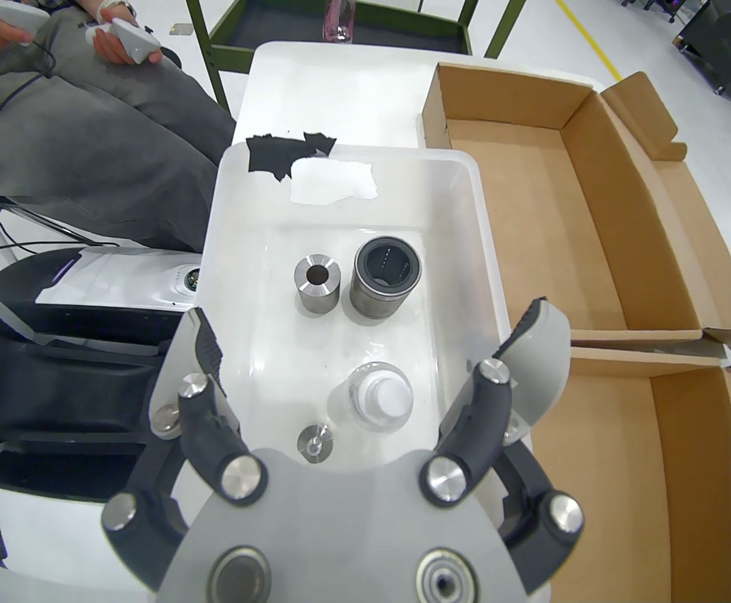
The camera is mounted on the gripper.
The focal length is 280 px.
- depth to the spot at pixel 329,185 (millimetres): 239
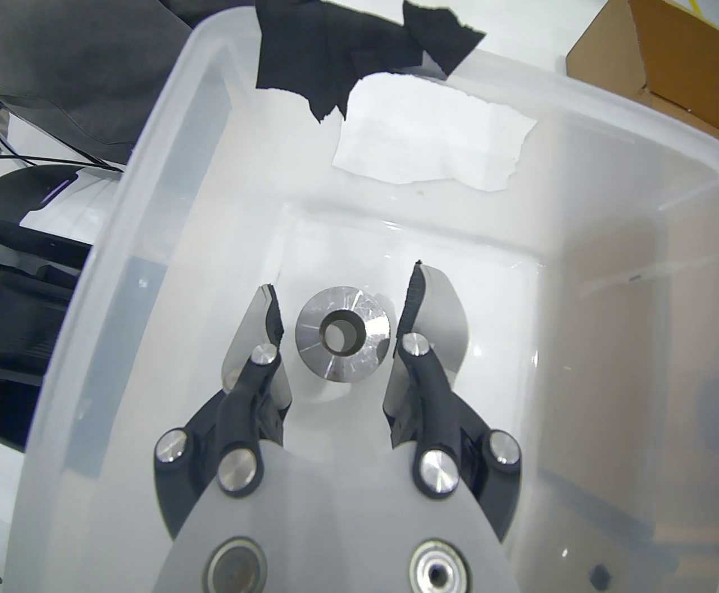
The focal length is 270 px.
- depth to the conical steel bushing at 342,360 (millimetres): 105
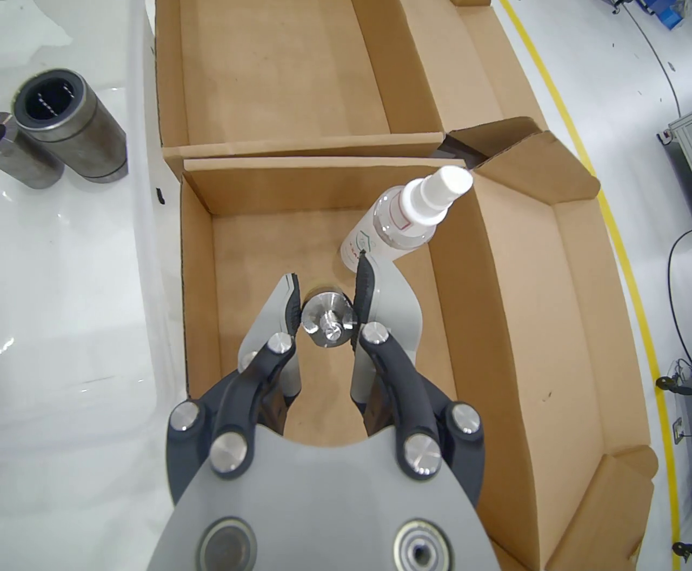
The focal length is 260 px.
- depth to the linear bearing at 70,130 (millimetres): 155
